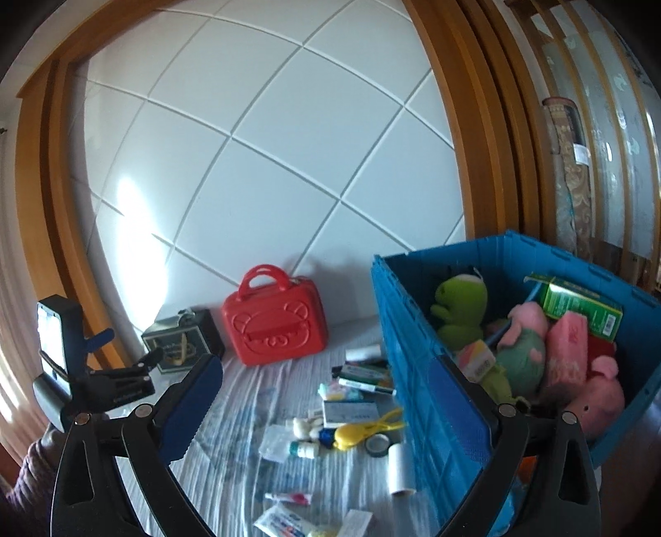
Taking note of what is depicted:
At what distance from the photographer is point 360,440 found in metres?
0.426

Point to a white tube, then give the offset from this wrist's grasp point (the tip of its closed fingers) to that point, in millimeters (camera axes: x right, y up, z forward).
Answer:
[400,468], offset (125, -279, 203)

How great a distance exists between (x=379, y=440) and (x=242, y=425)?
0.338 metres

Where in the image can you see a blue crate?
(417, 342)

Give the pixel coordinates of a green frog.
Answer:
(460,305)

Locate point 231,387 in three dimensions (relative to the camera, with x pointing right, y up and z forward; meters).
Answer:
(-0.286, -0.323, 0.693)

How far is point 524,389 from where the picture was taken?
0.795 feet

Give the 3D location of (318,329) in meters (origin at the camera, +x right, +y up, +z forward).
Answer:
(-0.022, -0.141, 0.734)

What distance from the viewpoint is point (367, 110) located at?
69.4 centimetres

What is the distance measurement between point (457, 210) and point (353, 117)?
19.05 inches

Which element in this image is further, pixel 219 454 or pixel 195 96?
pixel 195 96

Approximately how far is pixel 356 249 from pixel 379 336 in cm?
29.8

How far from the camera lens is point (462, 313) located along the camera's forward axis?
1.663 ft

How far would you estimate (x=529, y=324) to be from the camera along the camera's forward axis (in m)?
0.294

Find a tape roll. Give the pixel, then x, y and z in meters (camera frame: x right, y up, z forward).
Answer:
(376, 445), at (0.100, -0.320, 0.419)

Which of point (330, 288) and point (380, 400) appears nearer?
point (380, 400)

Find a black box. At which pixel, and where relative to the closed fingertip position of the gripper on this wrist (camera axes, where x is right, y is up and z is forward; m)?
(181, 342), offset (-0.499, -0.175, 0.636)

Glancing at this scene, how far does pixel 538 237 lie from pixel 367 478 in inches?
39.98

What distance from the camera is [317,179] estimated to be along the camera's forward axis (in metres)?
0.765

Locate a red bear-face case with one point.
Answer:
(274, 320)

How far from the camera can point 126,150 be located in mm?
623

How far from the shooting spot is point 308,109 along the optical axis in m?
0.681

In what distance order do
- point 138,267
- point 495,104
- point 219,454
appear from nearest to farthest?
point 219,454 < point 495,104 < point 138,267
